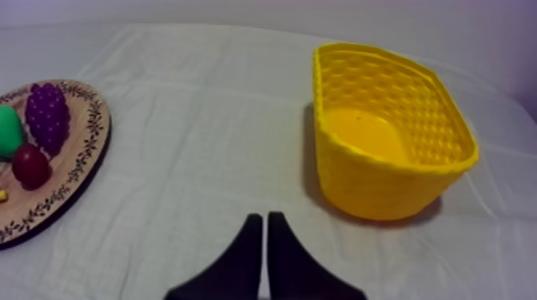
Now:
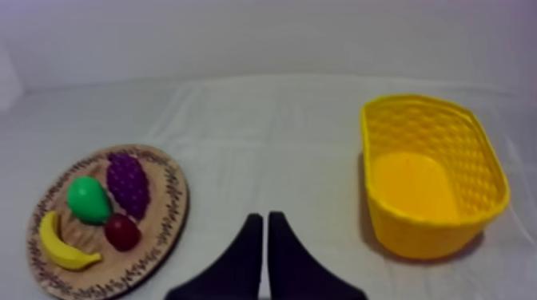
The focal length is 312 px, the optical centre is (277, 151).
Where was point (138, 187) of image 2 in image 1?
[57, 119]
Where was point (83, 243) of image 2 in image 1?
out of view
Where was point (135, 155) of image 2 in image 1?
[61, 89]
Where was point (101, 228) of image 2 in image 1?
[11, 164]
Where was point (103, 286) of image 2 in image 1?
[2, 228]
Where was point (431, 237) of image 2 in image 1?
[391, 188]
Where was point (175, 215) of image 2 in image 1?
[91, 151]
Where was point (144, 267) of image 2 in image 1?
[48, 207]
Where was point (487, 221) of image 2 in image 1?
[452, 178]
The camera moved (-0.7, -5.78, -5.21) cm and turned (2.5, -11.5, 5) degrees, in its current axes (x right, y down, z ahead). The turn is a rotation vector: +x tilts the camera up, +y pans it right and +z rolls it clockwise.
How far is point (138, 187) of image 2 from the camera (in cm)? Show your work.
In image 1: (57, 119)
Lens distortion: too large to triangulate
Depth by eye: about 41.3 cm
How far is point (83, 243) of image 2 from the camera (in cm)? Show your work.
In image 1: out of view, so can't triangulate
Depth by eye: about 38.0 cm
